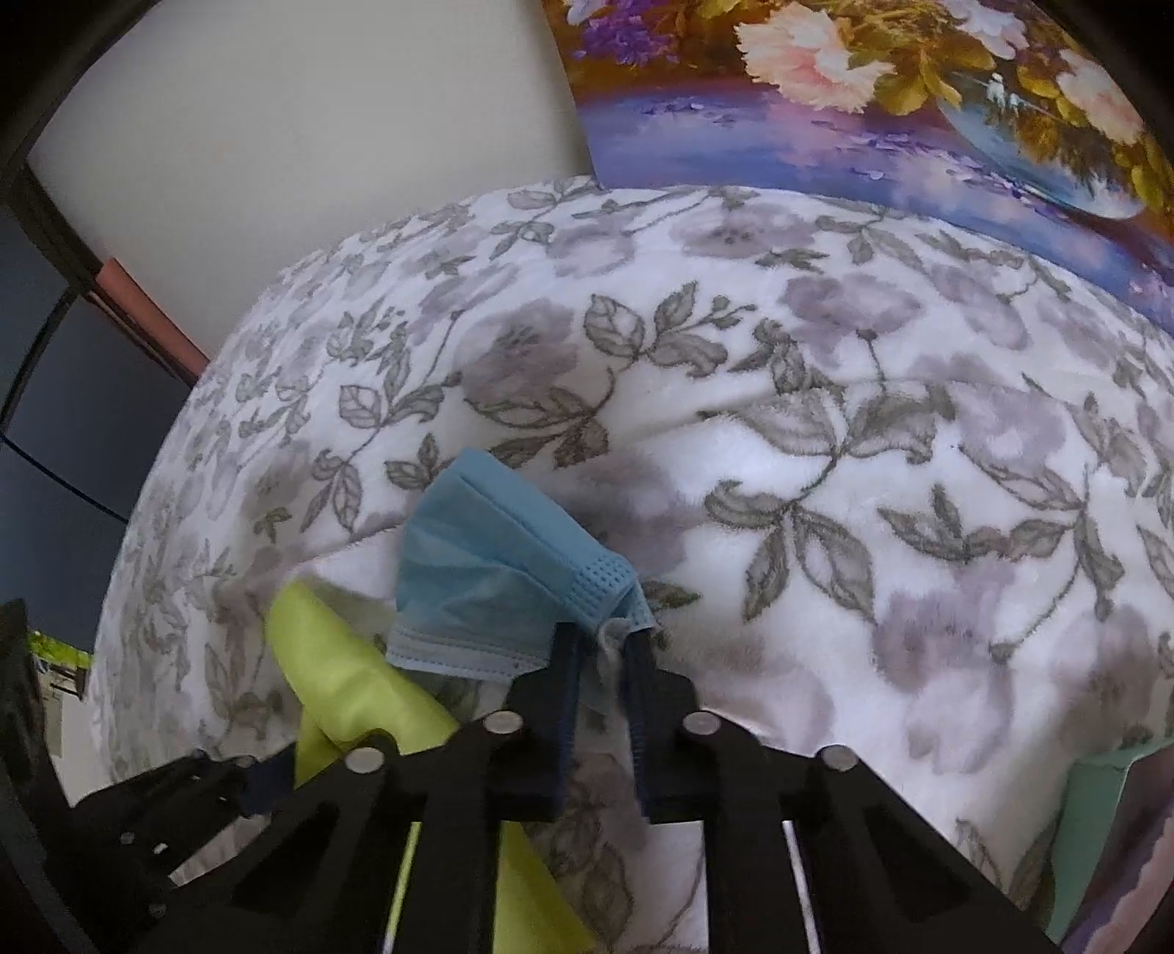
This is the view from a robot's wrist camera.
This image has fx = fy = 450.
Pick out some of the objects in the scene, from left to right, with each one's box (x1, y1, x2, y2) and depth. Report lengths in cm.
- white floral blanket: [92, 179, 1174, 952], 12.4 cm
- yellow-green cloth: [266, 582, 595, 954], 12.4 cm

